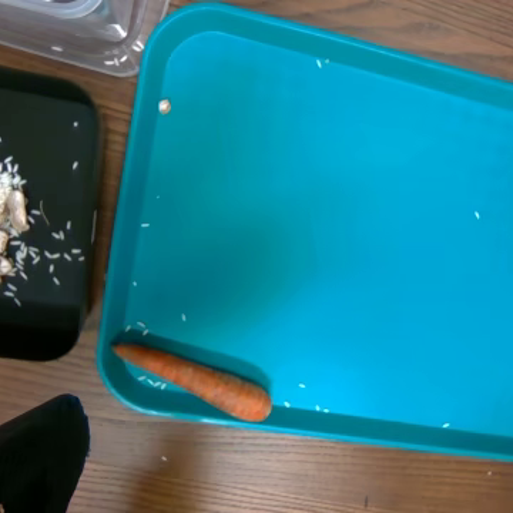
To hold on to the black tray seen at column 37, row 109 for as long as possible while panning, which way should the camera go, left or right?
1. right
2. left
=> 2
After a pan to centre the black tray seen at column 37, row 109 that goes twice as far as needed, on which side of centre does the black tray seen at column 37, row 109 end up, right or left?
1. left
2. right
=> 2
